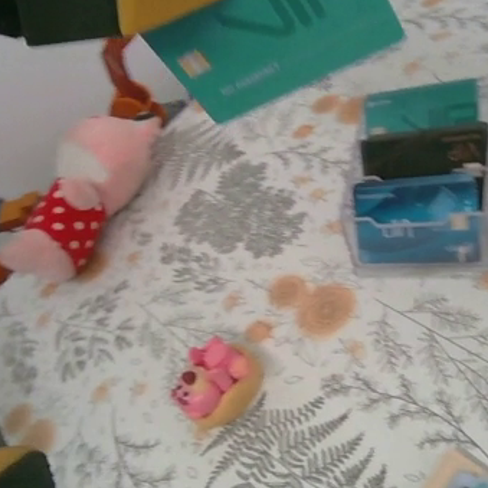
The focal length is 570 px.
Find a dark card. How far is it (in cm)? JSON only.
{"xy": [431, 153], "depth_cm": 38.6}
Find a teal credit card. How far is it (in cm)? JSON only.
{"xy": [307, 10], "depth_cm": 19.2}
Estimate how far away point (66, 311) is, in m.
0.55
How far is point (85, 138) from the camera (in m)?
0.56
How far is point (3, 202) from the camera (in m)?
0.67
